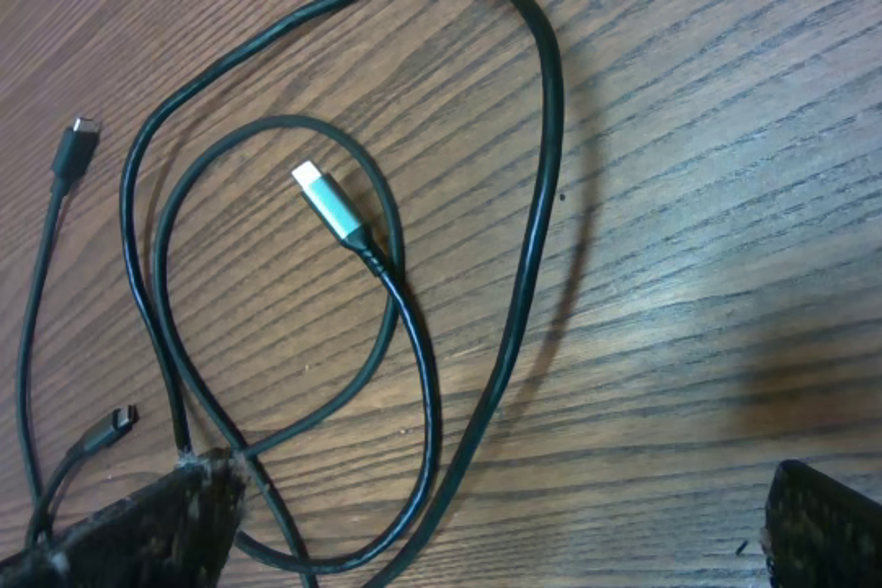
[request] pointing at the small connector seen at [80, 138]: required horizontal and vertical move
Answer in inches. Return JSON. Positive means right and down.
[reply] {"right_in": -8.0, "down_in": -1.4}
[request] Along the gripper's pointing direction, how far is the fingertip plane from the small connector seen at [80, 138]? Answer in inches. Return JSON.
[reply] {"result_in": 7.0}
